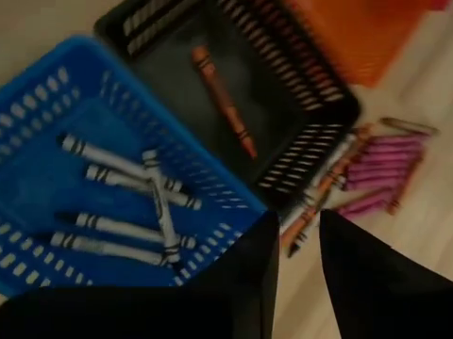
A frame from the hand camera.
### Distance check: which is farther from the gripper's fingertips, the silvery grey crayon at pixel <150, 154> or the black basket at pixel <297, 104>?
black basket

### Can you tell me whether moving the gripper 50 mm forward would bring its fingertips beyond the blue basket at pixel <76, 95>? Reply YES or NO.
NO

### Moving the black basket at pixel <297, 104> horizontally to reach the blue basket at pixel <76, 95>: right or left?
left

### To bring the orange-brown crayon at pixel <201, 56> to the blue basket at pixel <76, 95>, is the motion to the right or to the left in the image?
left

